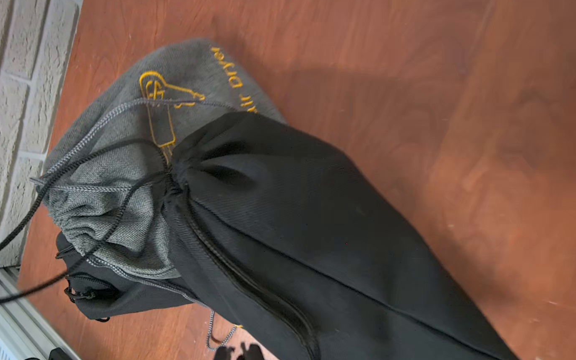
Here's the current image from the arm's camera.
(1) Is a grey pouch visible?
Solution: yes
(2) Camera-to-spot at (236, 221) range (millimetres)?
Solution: 153 mm
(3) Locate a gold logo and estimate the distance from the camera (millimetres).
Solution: (164, 127), 205 mm
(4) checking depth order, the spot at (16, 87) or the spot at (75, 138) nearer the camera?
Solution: the spot at (75, 138)
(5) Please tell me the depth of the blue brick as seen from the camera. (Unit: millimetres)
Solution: I'd need a view that shows the blue brick, and this one doesn't.
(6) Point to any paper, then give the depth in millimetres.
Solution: I can't spot any paper.
